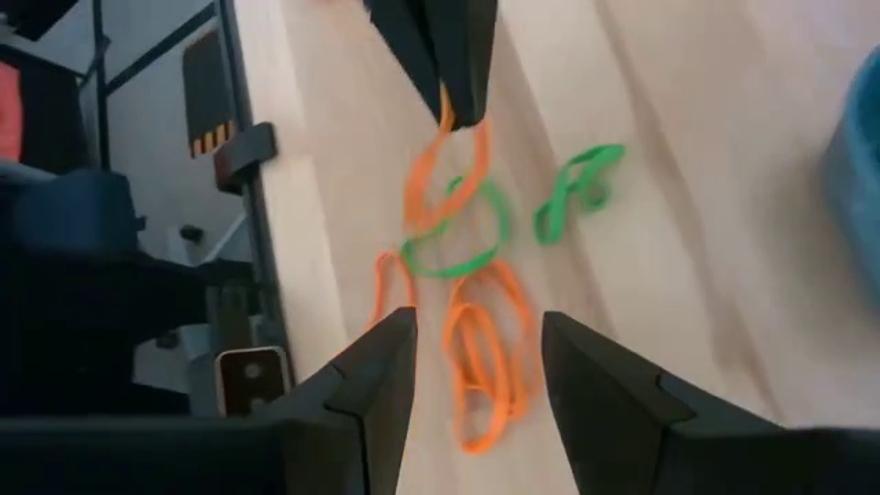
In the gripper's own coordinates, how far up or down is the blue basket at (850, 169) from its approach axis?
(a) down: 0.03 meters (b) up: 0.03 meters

b

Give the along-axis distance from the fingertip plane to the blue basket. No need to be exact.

0.03 meters

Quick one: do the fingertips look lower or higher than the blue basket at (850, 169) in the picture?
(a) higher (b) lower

b

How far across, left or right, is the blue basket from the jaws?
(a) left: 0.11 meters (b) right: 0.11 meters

b

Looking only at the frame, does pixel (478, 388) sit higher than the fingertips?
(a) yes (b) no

b

